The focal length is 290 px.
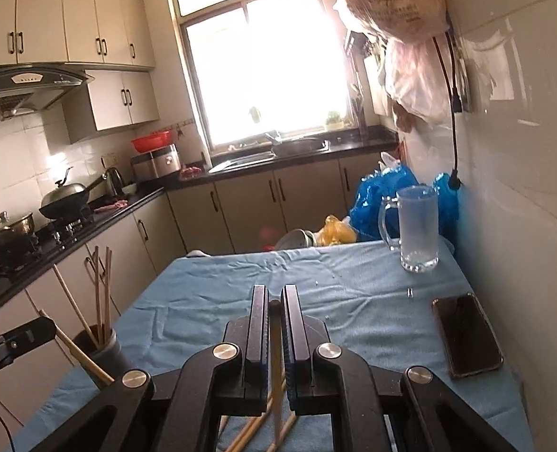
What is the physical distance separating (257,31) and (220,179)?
1.227 meters

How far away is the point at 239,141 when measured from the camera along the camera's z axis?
7.295 feet

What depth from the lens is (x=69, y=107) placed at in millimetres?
1431

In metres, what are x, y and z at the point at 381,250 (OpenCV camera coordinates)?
(0.231, 0.056, 0.622)

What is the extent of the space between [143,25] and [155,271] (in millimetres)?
1950

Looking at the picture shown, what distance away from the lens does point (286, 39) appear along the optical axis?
182.6cm

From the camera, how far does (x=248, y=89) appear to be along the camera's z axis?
2.048 m

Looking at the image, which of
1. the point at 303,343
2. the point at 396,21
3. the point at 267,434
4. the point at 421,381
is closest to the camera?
the point at 421,381

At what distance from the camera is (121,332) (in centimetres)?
50.5

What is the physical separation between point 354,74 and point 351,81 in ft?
0.205

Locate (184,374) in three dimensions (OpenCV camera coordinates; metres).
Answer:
(-0.025, 0.040, 0.067)

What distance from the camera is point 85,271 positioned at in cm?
107.5

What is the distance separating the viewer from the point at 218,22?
1865mm

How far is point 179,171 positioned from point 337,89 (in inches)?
49.63

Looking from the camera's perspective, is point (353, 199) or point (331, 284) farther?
point (353, 199)

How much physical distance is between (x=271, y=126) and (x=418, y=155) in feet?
3.631

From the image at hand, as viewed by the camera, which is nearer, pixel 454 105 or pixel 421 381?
pixel 421 381

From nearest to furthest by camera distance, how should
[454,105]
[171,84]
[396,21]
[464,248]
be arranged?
[396,21] < [454,105] < [464,248] < [171,84]

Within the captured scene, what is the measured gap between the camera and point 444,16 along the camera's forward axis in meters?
0.407

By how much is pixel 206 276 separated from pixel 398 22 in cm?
72.1

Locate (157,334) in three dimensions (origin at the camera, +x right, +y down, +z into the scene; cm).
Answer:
(-22.6, 20.8, 49.0)

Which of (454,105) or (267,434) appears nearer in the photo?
(267,434)

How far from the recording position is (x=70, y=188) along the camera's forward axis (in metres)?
1.210
